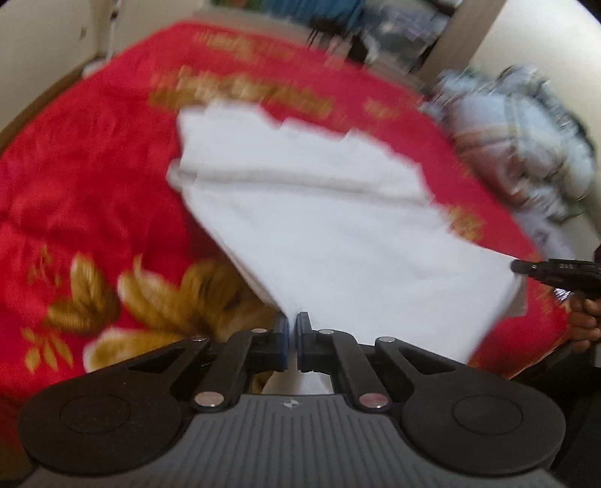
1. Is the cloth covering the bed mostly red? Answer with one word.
Yes
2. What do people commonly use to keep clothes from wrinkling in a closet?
Clothes hangers
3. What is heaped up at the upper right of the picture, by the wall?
A pile of rumpled bedding or fabric
4. distance camera the surface at <83, 348>
17.4 cm.
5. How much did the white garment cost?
Can't tell from the photo
